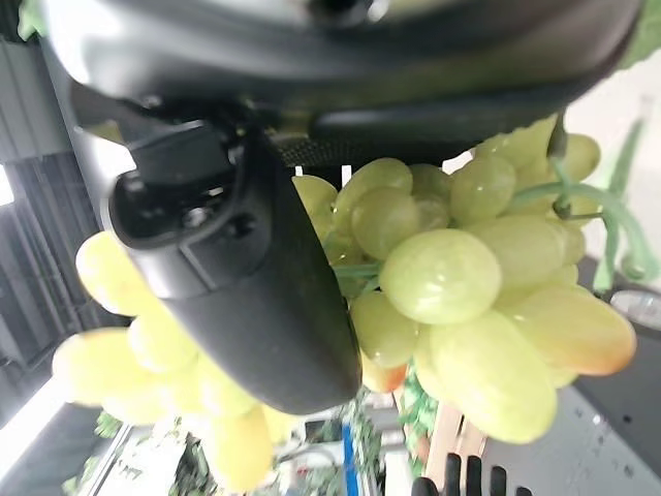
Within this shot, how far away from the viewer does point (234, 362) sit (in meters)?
0.067

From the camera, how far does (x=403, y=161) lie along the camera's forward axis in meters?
0.095

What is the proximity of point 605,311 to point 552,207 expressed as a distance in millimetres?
36

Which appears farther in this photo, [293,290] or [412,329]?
[412,329]

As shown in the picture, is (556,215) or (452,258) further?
(556,215)

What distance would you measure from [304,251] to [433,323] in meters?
0.039

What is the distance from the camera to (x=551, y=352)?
79mm

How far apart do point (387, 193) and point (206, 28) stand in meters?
0.061

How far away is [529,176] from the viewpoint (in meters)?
0.099

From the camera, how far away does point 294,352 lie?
2.73 inches

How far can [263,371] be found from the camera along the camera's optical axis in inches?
2.75

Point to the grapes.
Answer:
(453,280)

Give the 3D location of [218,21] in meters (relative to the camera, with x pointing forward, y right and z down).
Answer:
(0.038, -0.014, -0.029)

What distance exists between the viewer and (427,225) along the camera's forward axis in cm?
9.0

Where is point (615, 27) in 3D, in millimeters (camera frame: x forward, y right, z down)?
(43, 41, -33)

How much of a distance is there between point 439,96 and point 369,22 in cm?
1.6

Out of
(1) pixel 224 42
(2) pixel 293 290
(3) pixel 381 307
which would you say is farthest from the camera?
(3) pixel 381 307

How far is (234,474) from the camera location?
9.2cm
